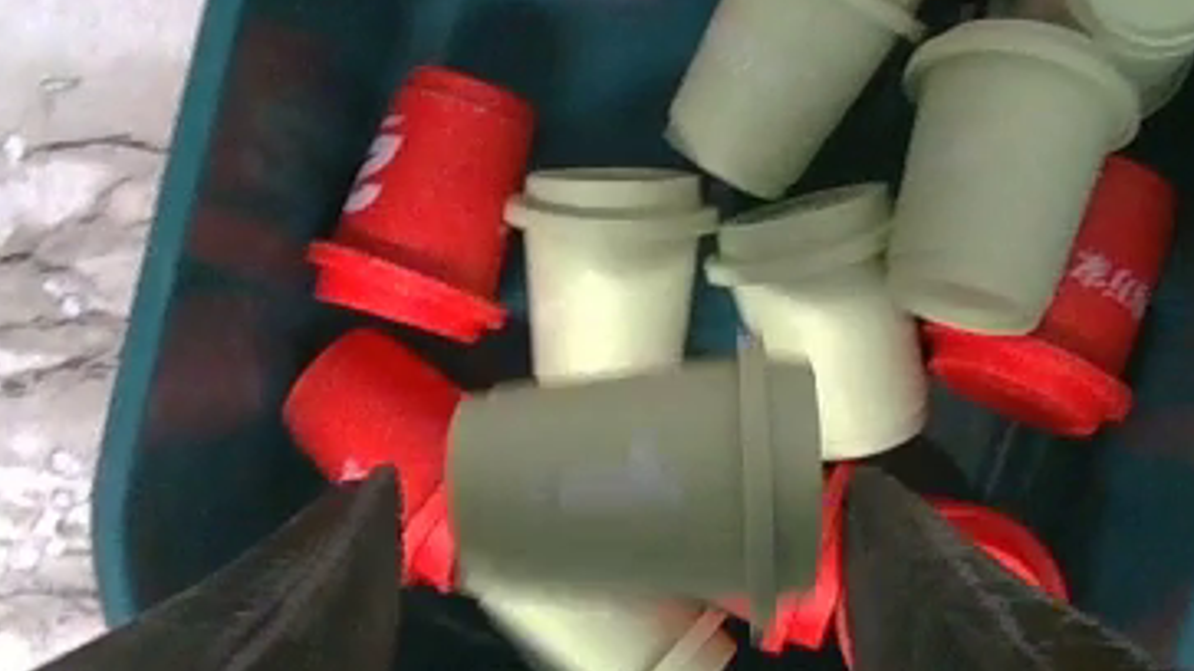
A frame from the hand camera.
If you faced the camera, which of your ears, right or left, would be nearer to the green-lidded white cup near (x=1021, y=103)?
Left.
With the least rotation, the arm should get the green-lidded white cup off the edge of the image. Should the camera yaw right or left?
Left.
